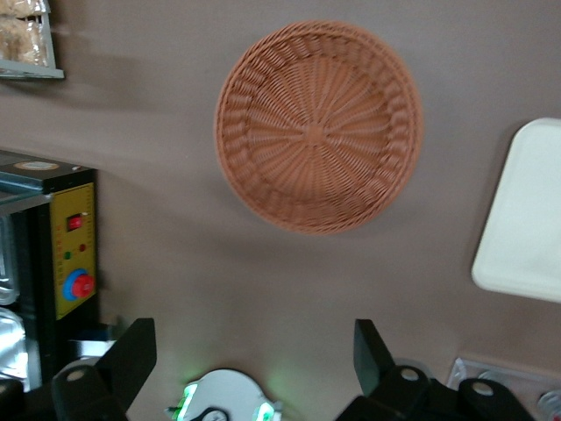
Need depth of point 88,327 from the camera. Around 26.6 inches
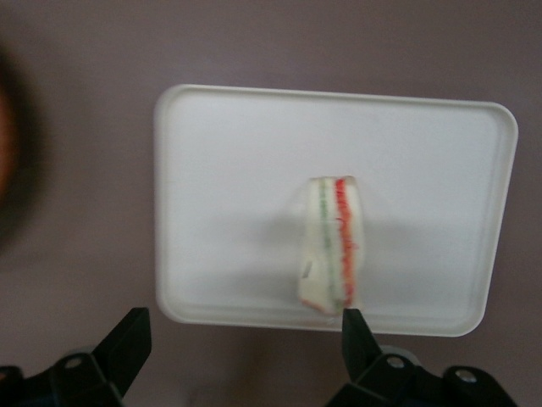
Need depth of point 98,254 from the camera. Around 14.9 inches
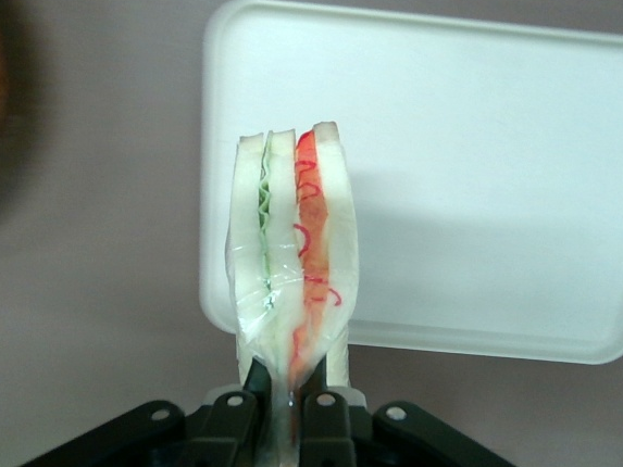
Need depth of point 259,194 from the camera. Around 5.8 inches
